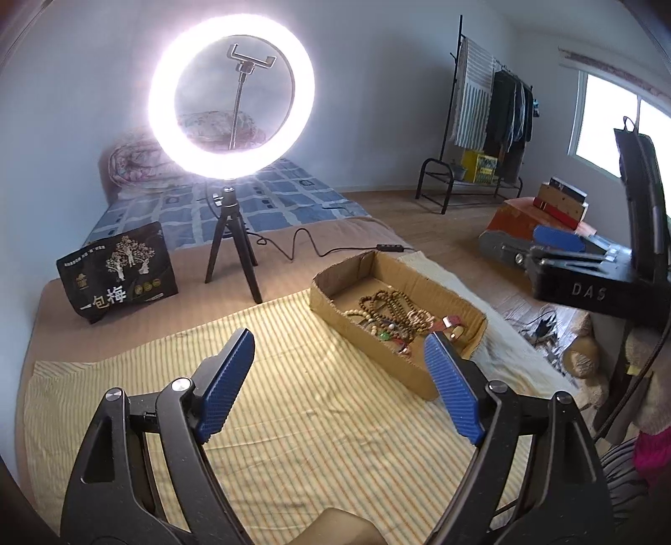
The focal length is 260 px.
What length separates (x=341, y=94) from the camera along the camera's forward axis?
1.505 meters

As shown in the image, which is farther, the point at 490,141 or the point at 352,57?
the point at 490,141

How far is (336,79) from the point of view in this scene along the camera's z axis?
142.1 centimetres

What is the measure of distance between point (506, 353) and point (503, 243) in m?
0.362

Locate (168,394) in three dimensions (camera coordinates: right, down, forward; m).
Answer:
(-0.052, 0.040, 0.060)

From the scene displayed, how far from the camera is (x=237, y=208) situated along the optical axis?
39.9cm

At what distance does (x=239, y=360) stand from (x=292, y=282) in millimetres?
414

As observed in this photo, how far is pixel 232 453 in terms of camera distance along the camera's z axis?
221 millimetres

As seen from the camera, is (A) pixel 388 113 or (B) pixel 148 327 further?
(A) pixel 388 113

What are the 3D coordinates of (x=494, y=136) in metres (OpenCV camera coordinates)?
(1.406, -1.142, 1.776)

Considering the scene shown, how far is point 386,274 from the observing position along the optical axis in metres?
0.501

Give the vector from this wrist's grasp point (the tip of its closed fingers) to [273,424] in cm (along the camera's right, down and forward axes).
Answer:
(-7.6, 15.8, 13.3)

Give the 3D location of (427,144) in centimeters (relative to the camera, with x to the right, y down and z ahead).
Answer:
(81.8, -108.8, 205.6)

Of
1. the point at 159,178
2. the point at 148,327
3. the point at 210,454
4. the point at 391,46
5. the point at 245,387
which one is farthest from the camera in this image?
the point at 391,46

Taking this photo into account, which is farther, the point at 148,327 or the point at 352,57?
the point at 352,57

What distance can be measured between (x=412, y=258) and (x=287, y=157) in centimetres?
133.2

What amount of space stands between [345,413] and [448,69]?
102.08 inches

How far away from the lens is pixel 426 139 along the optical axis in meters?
2.022

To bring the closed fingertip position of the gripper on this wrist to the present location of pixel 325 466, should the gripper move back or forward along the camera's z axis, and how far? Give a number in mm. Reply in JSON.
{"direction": "forward", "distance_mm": 95}

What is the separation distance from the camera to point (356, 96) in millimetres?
1556

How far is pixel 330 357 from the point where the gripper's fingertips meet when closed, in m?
0.248

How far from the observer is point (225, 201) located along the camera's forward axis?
0.382 metres

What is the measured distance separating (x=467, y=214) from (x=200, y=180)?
196.8 centimetres

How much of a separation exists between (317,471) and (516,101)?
8.730 ft

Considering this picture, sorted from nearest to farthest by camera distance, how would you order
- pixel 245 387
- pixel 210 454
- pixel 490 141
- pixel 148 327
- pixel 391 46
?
1. pixel 210 454
2. pixel 245 387
3. pixel 148 327
4. pixel 391 46
5. pixel 490 141

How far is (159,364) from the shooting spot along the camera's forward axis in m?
0.296

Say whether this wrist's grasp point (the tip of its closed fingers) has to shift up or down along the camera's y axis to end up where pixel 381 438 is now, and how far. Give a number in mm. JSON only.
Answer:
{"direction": "down", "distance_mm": 176}
